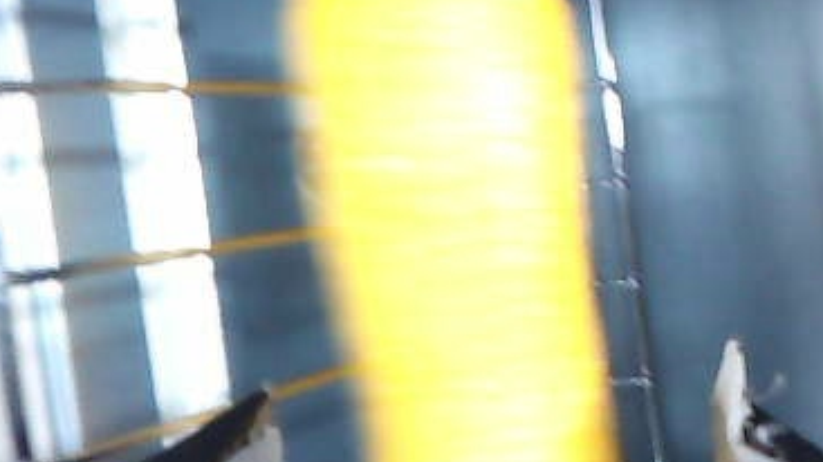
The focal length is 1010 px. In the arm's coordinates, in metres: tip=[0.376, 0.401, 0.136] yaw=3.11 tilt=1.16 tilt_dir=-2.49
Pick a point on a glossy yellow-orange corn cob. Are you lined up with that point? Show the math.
Glossy yellow-orange corn cob: at (454, 297)
Where the gripper would land if lowered straight down: (503, 418)
Error right in the image ≈ 0.000 m
Error up in the image ≈ 0.017 m
Image right, in the arm's axes = (cos(yaw), sin(yaw)) = (cos(3.11), sin(3.11)) = (-1.000, 0.032)
Image up, in the arm's axes = (-sin(yaw), cos(yaw)) = (-0.032, -1.000)
Move = error right * image right + error up * image up = 0.000 * (-1.000, 0.032) + 0.017 * (-0.032, -1.000) = (-0.001, -0.017) m
New position = tip + move = (0.376, 0.401) + (-0.001, -0.017) = (0.375, 0.384) m
Length of the move = sqrt((-0.001)^2 + (-0.017)^2) = 0.017 m
Lined up (within 0.02 m)? 0.017 < 0.02, so yes
